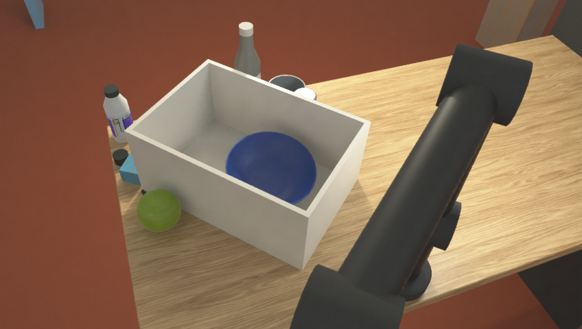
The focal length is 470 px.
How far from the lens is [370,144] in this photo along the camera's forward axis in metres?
1.092

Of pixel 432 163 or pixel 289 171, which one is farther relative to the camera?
pixel 289 171

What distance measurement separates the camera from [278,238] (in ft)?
2.723

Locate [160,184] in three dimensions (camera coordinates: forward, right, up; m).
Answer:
(0.919, -0.256, -0.039)

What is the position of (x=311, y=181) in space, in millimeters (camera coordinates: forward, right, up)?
(935, 41, -34)

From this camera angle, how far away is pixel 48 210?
77.62 inches

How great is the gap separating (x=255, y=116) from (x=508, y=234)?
0.583m

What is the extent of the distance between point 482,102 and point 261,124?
60.4 centimetres

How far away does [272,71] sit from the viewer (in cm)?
267.1

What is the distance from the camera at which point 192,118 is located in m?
1.028

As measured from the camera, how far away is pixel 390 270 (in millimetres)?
422

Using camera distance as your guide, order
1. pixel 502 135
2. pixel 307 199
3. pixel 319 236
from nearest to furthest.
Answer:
1. pixel 319 236
2. pixel 307 199
3. pixel 502 135

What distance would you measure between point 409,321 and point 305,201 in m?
0.980

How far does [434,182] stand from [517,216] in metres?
0.611

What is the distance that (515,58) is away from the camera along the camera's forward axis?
20.86 inches

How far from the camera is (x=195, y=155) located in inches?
41.09

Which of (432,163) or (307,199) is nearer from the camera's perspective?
(432,163)

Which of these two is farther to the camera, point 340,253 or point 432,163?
point 340,253

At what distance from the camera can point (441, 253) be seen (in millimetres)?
903

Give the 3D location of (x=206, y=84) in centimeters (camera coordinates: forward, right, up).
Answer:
(102.5, -18.5, 17.6)

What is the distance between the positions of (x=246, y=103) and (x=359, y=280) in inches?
26.52

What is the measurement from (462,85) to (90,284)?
1.643 meters

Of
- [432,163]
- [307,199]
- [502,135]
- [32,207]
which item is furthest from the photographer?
[32,207]
